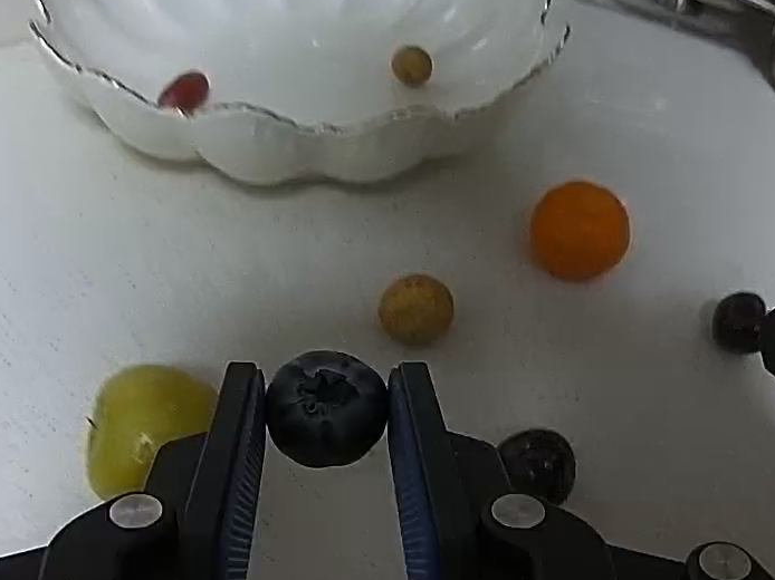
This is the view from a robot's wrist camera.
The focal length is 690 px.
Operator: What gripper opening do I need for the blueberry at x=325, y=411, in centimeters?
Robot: 2.0 centimeters
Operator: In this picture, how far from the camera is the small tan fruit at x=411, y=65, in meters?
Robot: 0.379 meters
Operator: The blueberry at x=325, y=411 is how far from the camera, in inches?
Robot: 4.2 inches
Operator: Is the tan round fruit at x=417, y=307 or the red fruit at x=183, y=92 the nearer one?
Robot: the tan round fruit
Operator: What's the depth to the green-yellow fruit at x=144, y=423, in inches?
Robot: 7.0 inches
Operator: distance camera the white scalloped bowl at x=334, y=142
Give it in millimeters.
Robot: 265 millimeters
